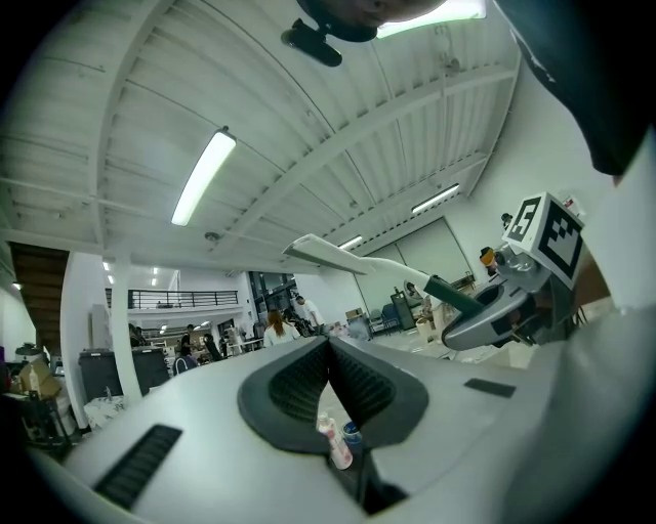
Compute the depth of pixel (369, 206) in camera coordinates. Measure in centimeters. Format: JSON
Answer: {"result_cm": 302.8}
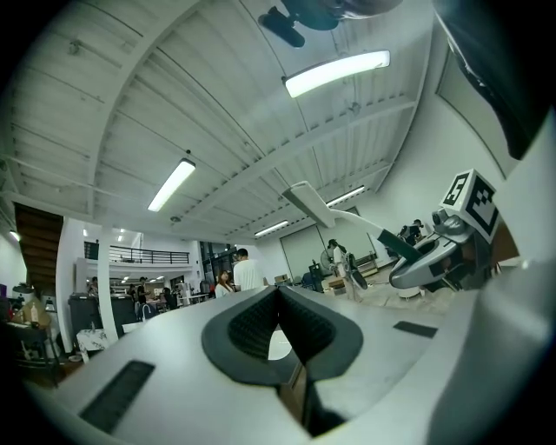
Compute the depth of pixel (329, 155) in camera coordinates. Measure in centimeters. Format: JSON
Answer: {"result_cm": 227.5}
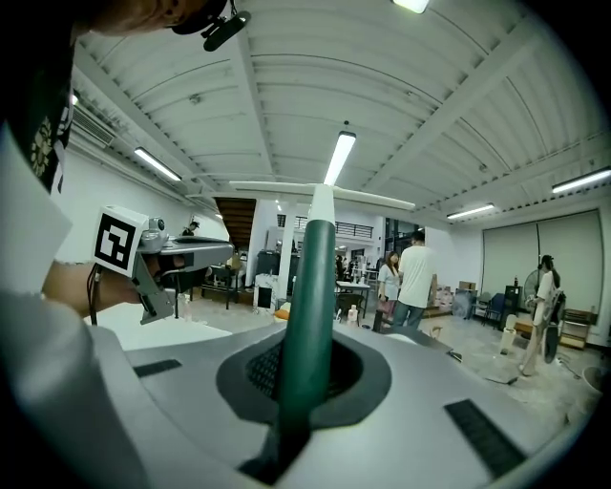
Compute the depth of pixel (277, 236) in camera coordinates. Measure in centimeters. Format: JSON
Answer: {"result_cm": 471.3}
